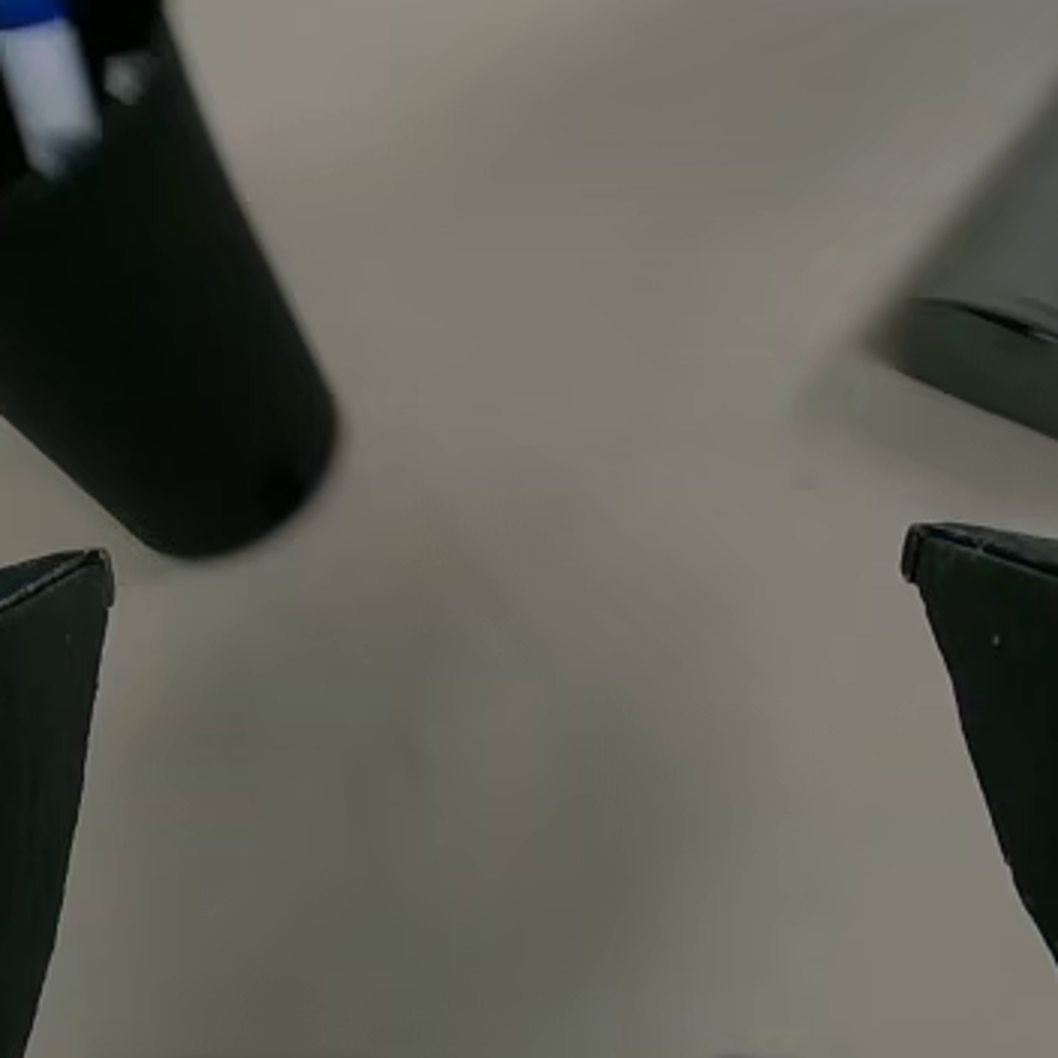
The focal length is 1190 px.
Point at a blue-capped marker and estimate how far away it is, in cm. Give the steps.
Location: (40, 58)
Opposite edges: (3, 83), (78, 60)
Apparent size = sqrt((78 - 3)**2 + (83 - 60)**2) = 78 px
Physical size ~ 1.5 cm
Distance from the camera = focal length * physical size / apparent size = 1190 * 1.5 / 78 = 22.9 cm
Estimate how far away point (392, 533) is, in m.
0.255
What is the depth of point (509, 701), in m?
0.224
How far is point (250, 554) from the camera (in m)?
0.264
